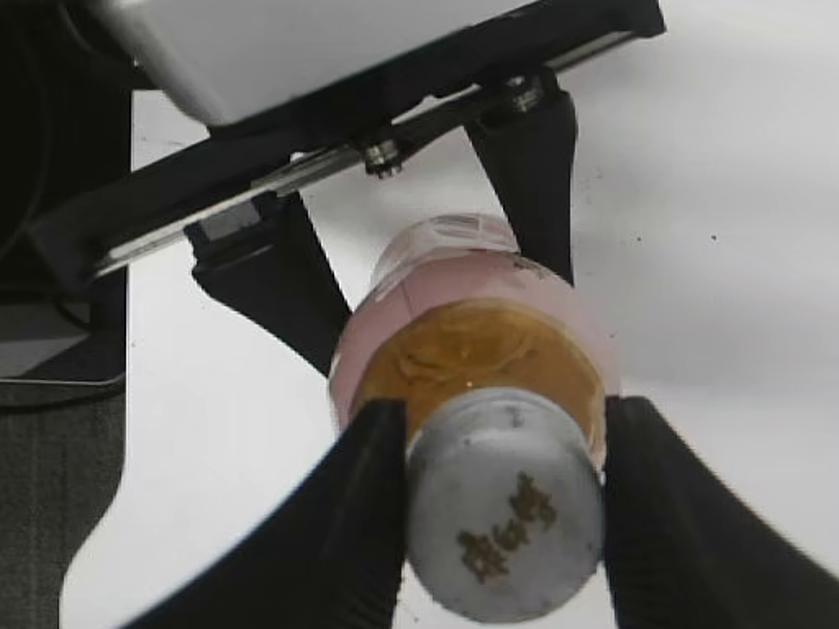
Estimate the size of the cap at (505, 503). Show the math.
Physical size ≈ 3.1 cm
Opposite edges: (505, 389), (505, 621)
Size in pixels = 621 - 389 = 232 px
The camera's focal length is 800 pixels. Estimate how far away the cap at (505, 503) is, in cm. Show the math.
Distance from the camera = focal length · physical size / size in pixels = 800 · 3.1 / 232 = 10.7 cm
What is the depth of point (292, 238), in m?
0.19
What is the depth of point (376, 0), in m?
0.11
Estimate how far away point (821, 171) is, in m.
0.33
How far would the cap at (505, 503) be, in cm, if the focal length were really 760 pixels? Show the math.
Distance from the camera = focal length · physical size / size in pixels = 760 · 3.1 / 232 = 10.2 cm
